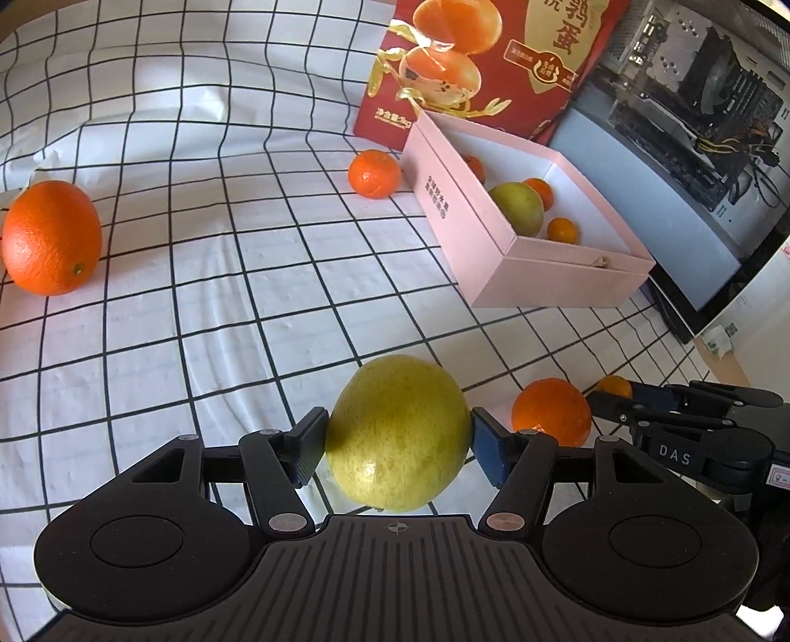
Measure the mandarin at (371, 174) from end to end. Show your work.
Real span: about 4.6 cm
Edges: (347, 174), (402, 174)
Span in pixels = 402 - 347 = 55 px
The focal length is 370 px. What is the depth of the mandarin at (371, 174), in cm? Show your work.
Distance = focal length * real span / span in pixels = 370 * 4.6 / 55 = 30.9 cm
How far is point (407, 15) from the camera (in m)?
0.27
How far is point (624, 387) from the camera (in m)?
0.23
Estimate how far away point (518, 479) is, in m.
0.07
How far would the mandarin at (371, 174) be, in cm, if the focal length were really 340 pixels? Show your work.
Distance = focal length * real span / span in pixels = 340 * 4.6 / 55 = 28.4 cm
